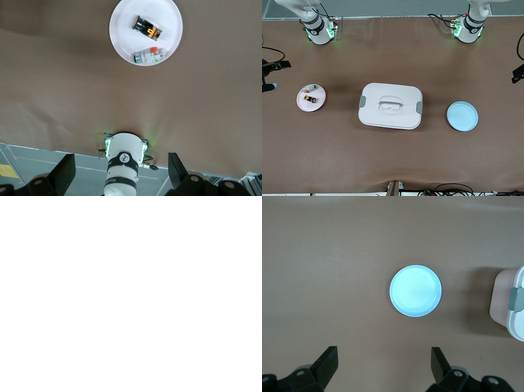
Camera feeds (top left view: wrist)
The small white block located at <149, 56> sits 422 mm from the camera.
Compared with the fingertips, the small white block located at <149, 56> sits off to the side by 60 mm right.
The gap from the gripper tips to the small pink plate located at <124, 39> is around 339 mm.
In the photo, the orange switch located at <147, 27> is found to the right of the gripper.
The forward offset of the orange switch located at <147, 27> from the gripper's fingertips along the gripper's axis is 231 mm.
